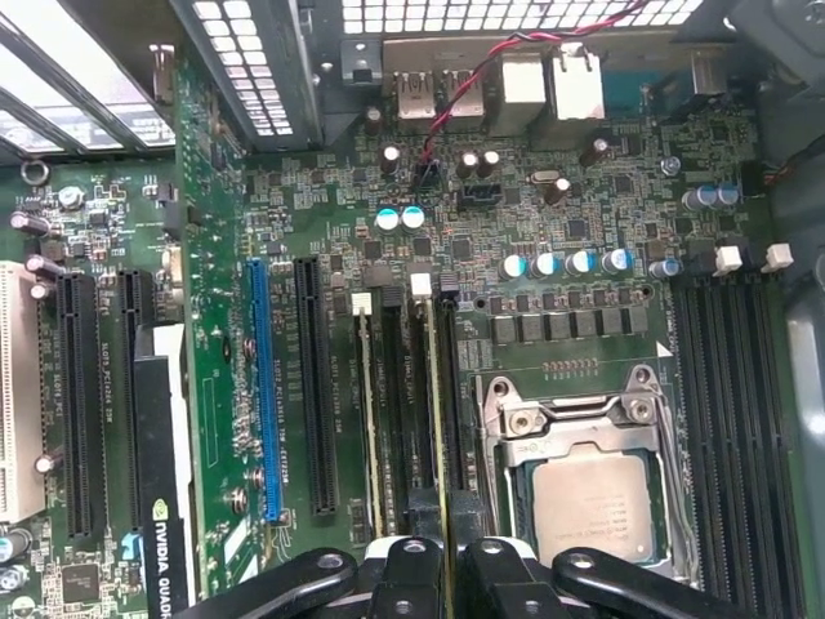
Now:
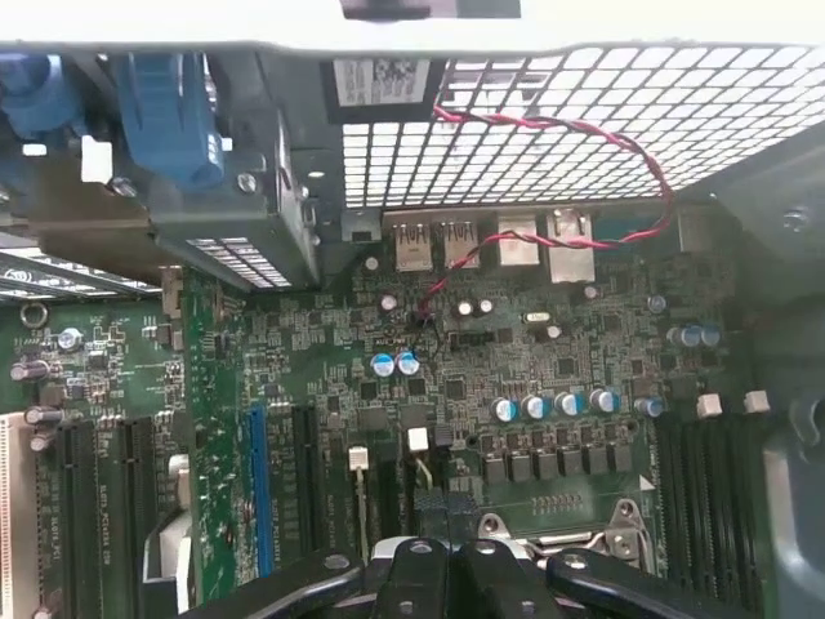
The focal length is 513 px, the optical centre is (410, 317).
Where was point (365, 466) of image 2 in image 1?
[368, 312]
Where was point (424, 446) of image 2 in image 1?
[428, 292]
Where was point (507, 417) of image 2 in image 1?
[516, 272]
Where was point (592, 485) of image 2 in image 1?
[606, 350]
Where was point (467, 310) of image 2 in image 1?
[472, 161]
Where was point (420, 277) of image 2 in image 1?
[424, 132]
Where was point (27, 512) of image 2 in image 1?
[30, 363]
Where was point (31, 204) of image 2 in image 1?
out of view
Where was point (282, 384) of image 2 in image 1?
[285, 243]
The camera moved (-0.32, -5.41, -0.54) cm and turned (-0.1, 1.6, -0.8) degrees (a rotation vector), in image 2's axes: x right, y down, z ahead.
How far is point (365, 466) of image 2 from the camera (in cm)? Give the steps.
Match in image 1: (368, 312)
Lens distortion: small
Without the rotation = (368, 312) rotated by (0.1, -1.6, 0.8) degrees = (354, 310)
Disparity in y = 310 − 466 = -156 px
Pixels from centre = 310 − 317 = -7 px
Depth = (focal length × move down − pixels from centre × move ahead) ÷ disparity = (513 × (-5.41) − (-7) × (-0.54)) ÷ (-156) = (-2775.33 − 3.78) ÷ (-156) = -2779.11 ÷ (-156) = 17.8 cm
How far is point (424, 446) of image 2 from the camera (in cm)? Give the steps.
Match in image 1: (428, 292)
Lens distortion: small
Without the rotation = (428, 292) rotated by (0.1, -1.6, 0.8) degrees = (414, 291)
Disparity in y = 291 − 446 = -155 px
Pixels from centre = 291 − 317 = -26 px
Depth = (focal length × move down − pixels from centre × move ahead) ÷ disparity = (513 × (-5.41) − (-26) × (-0.54)) ÷ (-155) = (-2775.33 − 14.04) ÷ (-155) = -2789.37 ÷ (-155) = 18.0 cm
